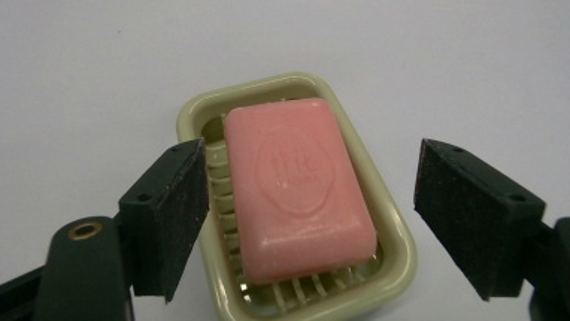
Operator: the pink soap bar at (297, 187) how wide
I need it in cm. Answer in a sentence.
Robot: The true width of the pink soap bar at (297, 187) is 5.0 centimetres.
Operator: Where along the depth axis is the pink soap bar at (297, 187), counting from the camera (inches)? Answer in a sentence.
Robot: Measured from the camera, the pink soap bar at (297, 187) is 5.2 inches away.
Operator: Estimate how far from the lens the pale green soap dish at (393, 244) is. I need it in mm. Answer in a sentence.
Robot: The depth of the pale green soap dish at (393, 244) is 136 millimetres.
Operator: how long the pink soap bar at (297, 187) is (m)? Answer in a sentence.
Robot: The length of the pink soap bar at (297, 187) is about 0.074 metres.
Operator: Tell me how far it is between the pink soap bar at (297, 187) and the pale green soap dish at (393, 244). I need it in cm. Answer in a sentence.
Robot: The direct distance between the pink soap bar at (297, 187) and the pale green soap dish at (393, 244) works out to 4.8 centimetres.
